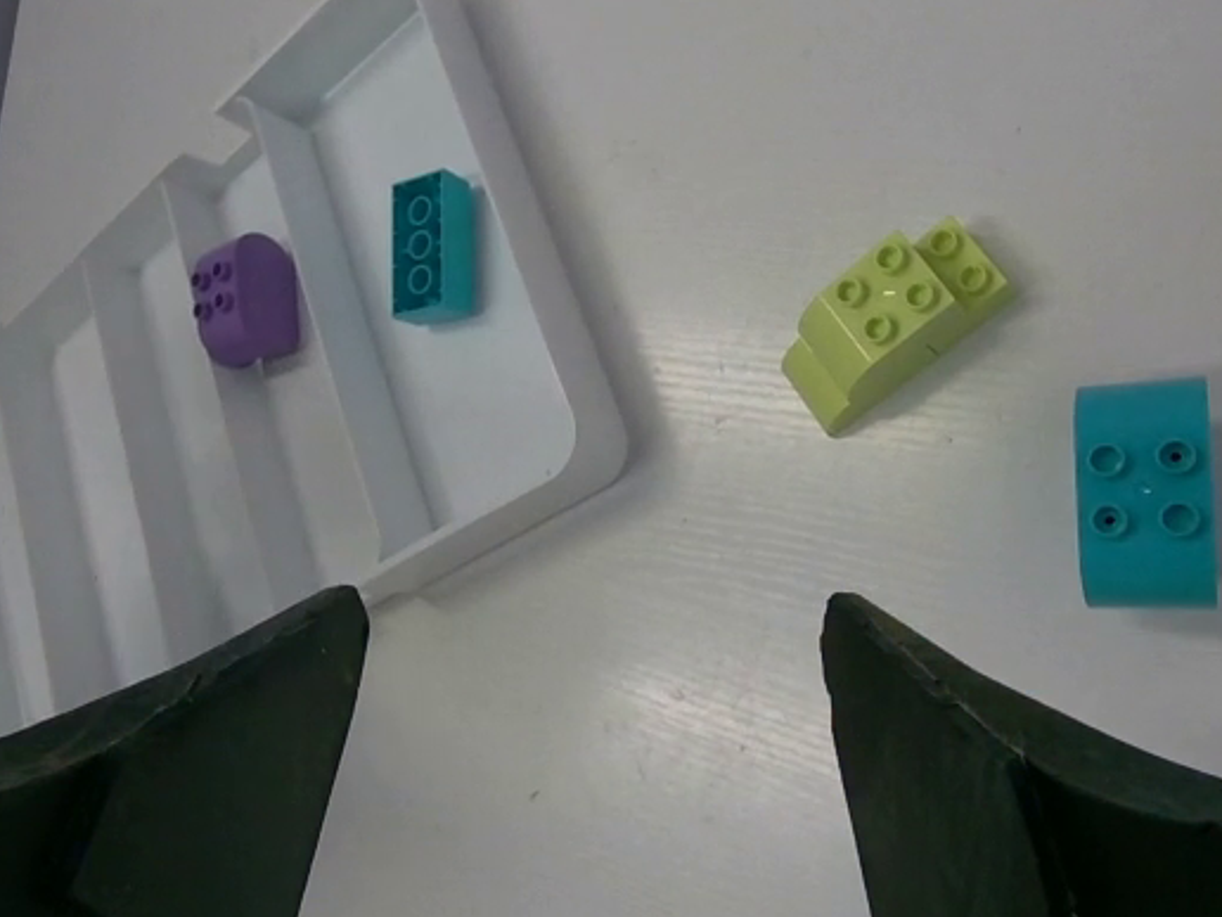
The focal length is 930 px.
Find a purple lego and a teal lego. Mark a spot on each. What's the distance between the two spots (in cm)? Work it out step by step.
Purple lego: at (242, 280), depth ≈ 45.6 cm
Teal lego: at (1142, 441), depth ≈ 24.2 cm
Difference across the image ≈ 33.6 cm
Depth difference = 45.6 - 24.2 = 21.4 cm
Total distance = √(difference across the image² + depth difference²) = √(33.6² + 21.4²) = 39.8 cm
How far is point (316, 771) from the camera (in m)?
0.130
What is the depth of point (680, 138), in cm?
38.1
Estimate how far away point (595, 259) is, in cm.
39.9
